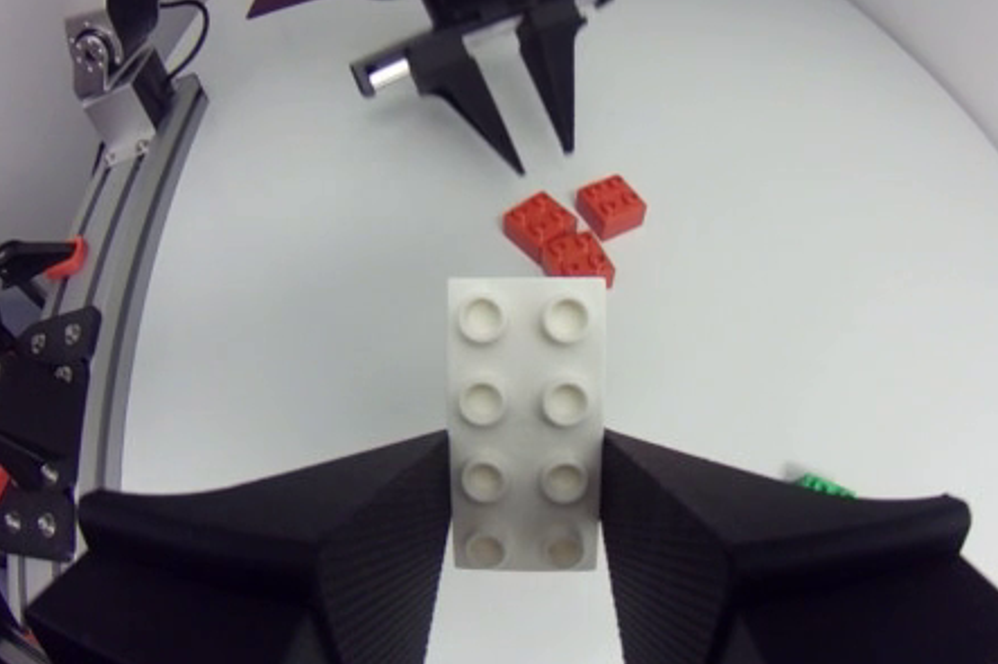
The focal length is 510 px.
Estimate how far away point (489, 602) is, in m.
0.205
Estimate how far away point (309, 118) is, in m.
0.384
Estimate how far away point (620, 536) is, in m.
0.085
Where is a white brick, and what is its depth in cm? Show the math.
Location: (532, 379)
Edge pixels: (447, 424), (602, 424)
Span in pixels = 602 - 447 = 155 px
Actual span ≈ 3.3 cm
Distance = focal length * actual span / span in pixels = 510 * 3.3 / 155 = 10.9 cm
